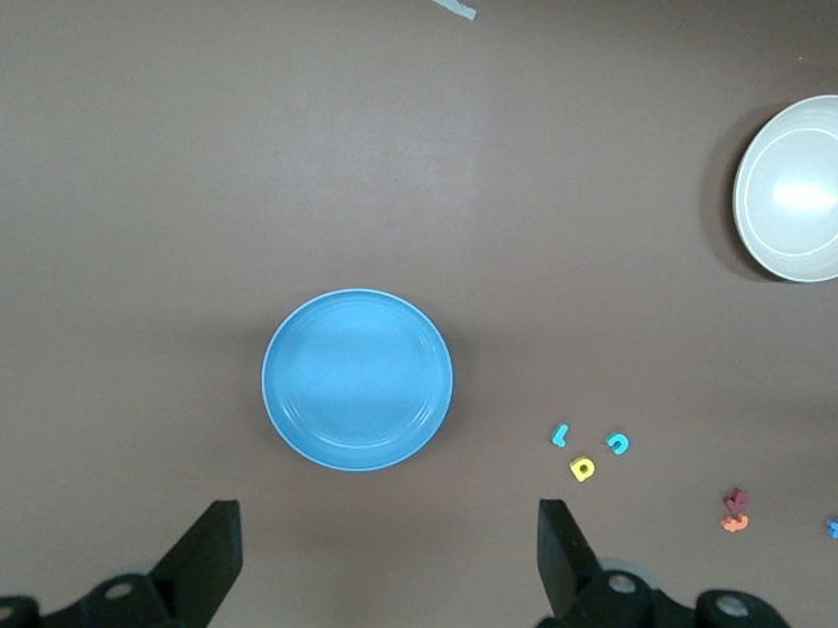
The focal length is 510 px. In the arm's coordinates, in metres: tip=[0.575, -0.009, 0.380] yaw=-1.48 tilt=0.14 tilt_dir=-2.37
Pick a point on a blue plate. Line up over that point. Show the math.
Blue plate: pixel (358, 381)
Spot straight below the gripper: (381, 309)
Offset right in the picture ≈ -0.028 m
Offset up in the picture ≈ -0.079 m
Picture right, in the arm's axes = (cos(yaw), sin(yaw)) = (cos(-1.48), sin(-1.48)) = (0.091, -0.996)
Picture up, in the arm's axes = (-sin(yaw), cos(yaw)) = (0.996, 0.091)
Move = offset right · picture right + offset up · picture up = -0.028 · (0.091, -0.996) + (-0.079) · (0.996, 0.091) = (-0.081, 0.021) m
Target = tip + move = (0.575, -0.009) + (-0.081, 0.021) = (0.494, 0.012) m
Distance to move = √((-0.081)² + 0.021²) = 0.084 m
Lined up before moving (within 0.02 m)? 0.084 ≥ 0.02, so no
